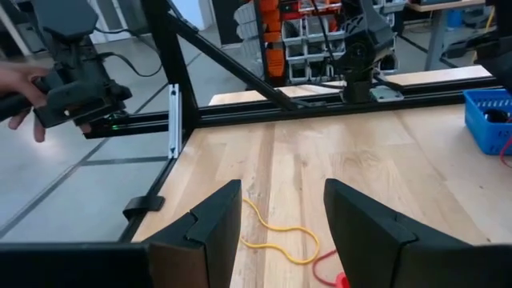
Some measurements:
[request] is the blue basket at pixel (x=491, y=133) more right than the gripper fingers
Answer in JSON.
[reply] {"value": true}
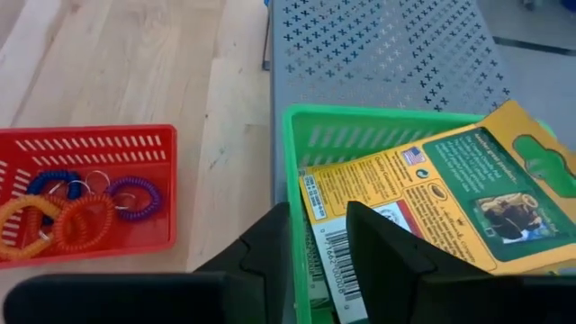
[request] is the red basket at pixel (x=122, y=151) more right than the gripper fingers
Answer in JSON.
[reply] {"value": false}
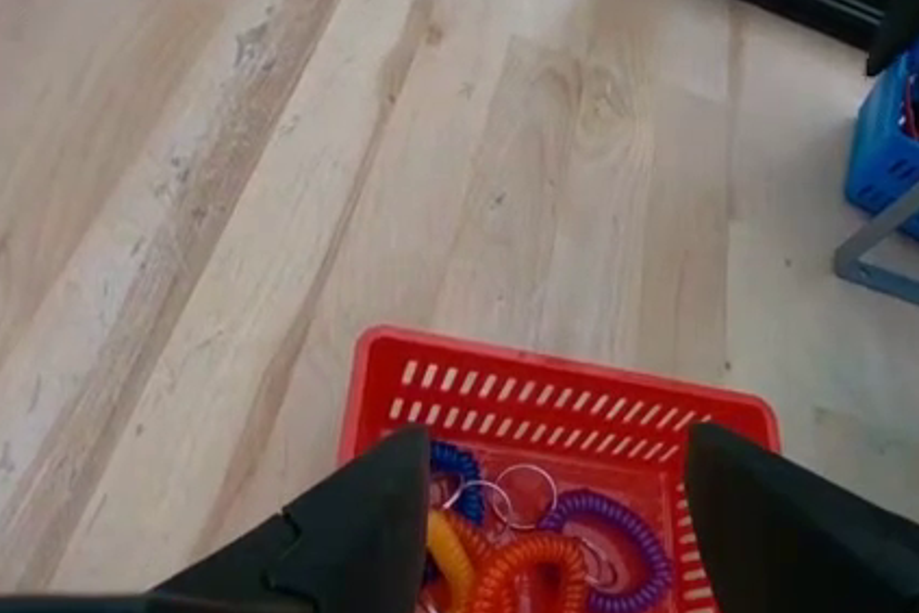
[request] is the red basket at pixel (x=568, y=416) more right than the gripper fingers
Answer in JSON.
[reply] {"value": true}
